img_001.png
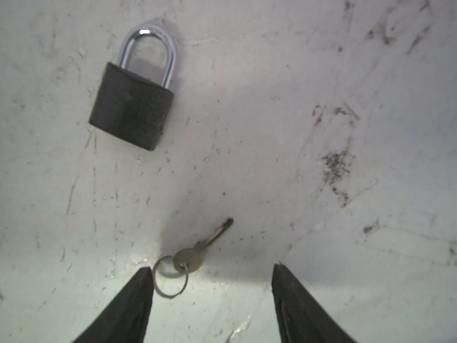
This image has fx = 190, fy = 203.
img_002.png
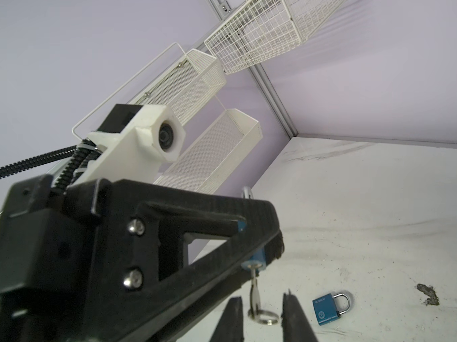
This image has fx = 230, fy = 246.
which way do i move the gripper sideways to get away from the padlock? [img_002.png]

left

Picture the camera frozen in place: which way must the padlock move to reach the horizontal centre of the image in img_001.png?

right

